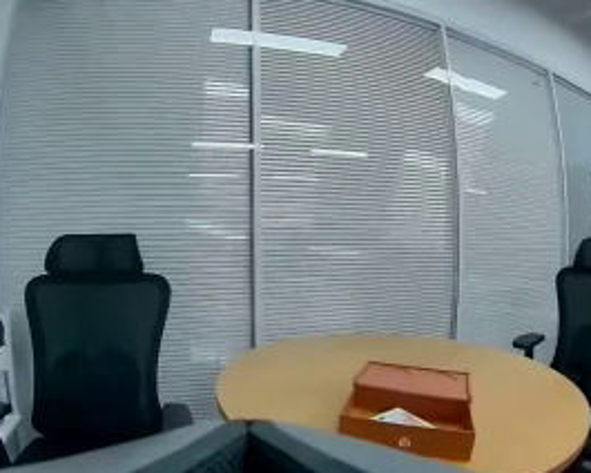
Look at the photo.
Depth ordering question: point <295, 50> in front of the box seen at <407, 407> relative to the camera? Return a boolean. False
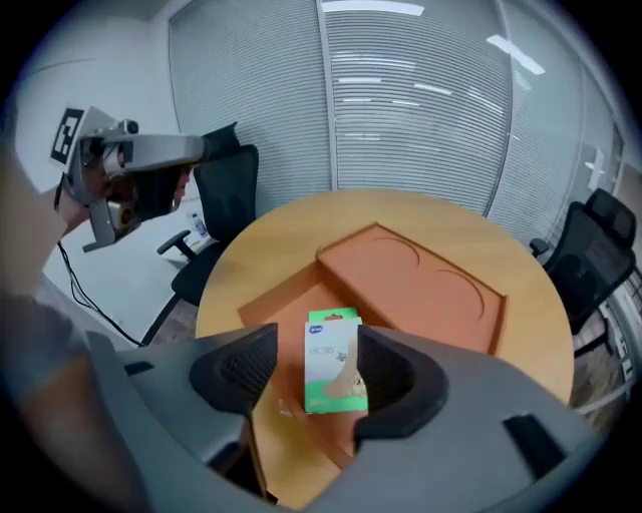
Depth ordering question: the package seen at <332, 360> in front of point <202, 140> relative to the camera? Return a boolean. False
